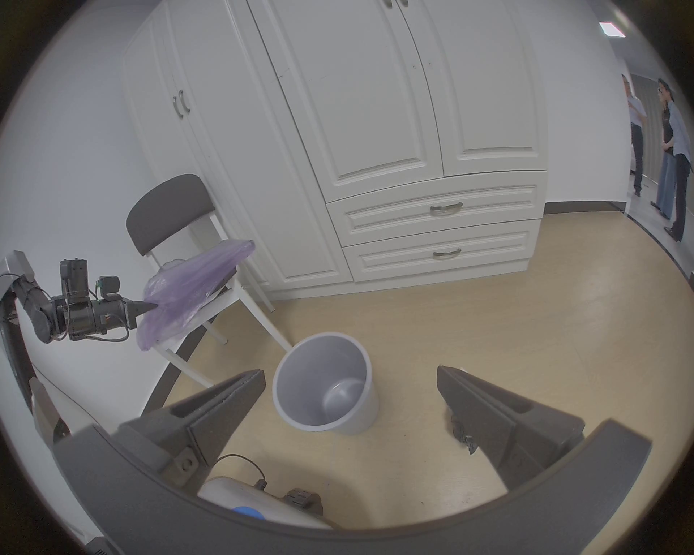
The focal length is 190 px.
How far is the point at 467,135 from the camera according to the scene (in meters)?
0.401

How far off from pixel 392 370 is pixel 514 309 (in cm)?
51.1

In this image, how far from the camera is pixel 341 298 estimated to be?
904 mm

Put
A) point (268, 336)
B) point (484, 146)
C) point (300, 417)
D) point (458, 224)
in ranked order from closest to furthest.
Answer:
point (300, 417) < point (484, 146) < point (458, 224) < point (268, 336)

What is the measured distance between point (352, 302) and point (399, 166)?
0.586 meters

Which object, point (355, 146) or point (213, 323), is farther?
point (213, 323)

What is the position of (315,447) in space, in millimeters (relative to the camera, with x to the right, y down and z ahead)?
(-92, 490, 425)

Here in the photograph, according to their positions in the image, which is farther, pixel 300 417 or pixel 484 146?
pixel 484 146

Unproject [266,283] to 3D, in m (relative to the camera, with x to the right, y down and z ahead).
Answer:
(-0.425, 0.027, 0.948)

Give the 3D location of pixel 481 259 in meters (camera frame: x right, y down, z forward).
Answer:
(0.537, -0.075, 0.649)

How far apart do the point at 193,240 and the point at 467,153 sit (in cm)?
124.4

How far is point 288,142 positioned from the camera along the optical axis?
0.498 m

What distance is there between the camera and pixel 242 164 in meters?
0.557

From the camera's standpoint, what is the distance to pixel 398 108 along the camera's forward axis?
39.8 centimetres

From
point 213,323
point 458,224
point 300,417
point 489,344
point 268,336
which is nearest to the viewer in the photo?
point 300,417

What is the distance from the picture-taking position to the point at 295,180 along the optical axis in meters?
0.582

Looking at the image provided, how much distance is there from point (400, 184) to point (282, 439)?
890 mm

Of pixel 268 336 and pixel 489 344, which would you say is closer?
pixel 489 344

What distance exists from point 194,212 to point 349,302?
0.778 meters

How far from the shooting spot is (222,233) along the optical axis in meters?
0.698

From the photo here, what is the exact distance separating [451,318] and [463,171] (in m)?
0.503

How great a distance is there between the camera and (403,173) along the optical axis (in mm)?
516

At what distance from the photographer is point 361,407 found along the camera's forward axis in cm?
29.7
